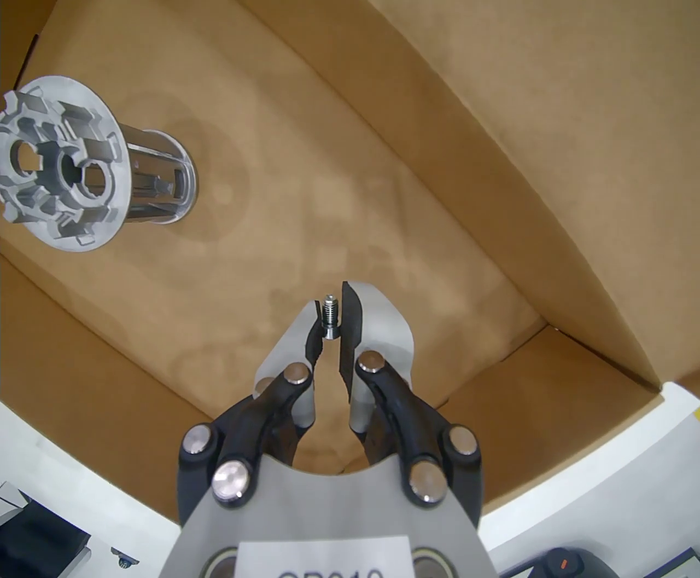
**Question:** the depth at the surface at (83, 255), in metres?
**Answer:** 0.150 m.

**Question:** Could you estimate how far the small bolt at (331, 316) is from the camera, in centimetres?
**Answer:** 11.4 cm.

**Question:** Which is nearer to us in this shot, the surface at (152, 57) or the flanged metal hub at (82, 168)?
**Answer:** The flanged metal hub at (82, 168).

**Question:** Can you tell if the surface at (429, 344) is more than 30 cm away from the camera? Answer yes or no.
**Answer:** No.

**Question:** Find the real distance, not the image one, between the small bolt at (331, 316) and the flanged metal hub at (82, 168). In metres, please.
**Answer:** 0.103 m.

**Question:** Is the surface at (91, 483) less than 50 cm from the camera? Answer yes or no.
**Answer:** Yes.

